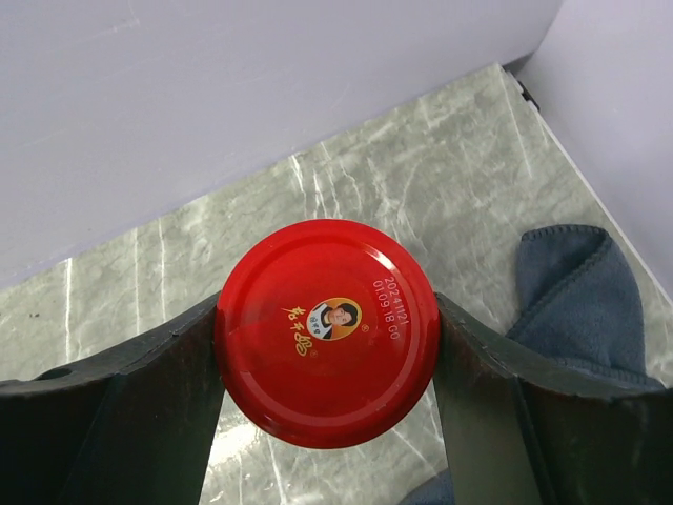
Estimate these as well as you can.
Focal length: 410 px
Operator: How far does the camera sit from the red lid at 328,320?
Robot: 0.116 m.
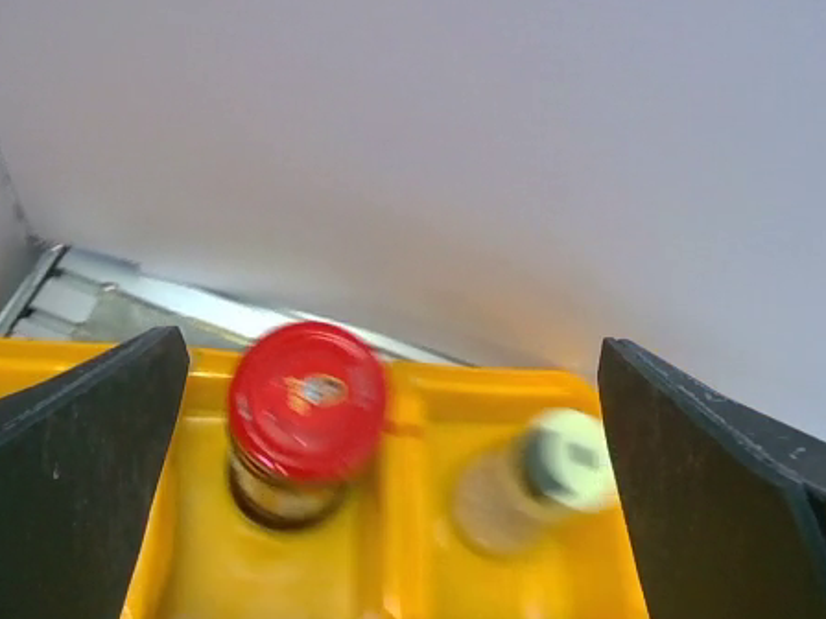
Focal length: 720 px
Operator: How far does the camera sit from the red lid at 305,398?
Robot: 0.282 m.
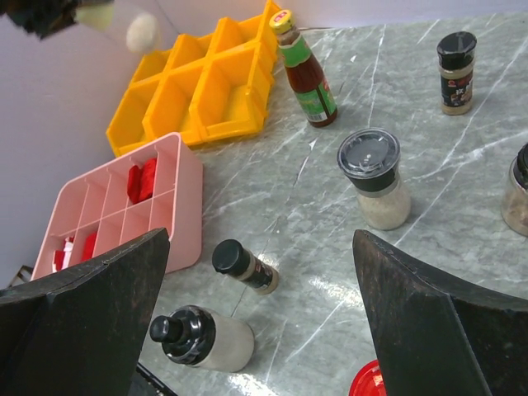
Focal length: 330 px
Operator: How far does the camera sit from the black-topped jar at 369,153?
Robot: 0.324 m.
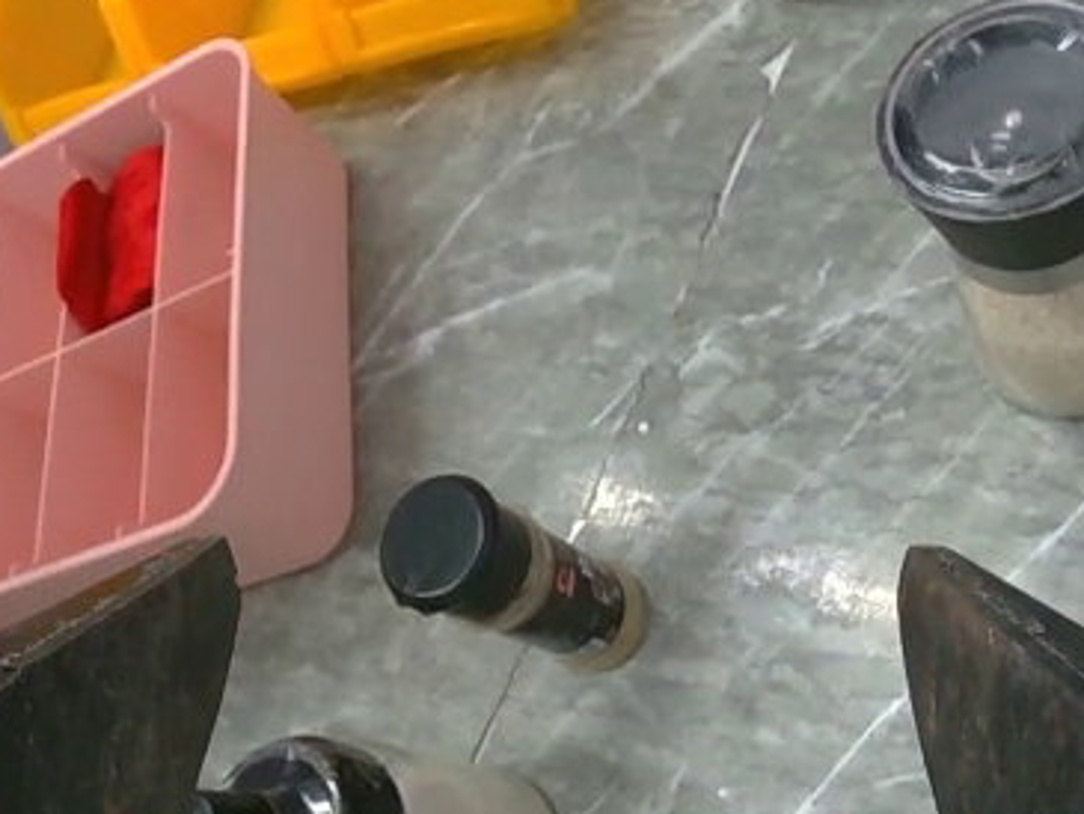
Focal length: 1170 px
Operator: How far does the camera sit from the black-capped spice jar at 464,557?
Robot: 0.328 m.
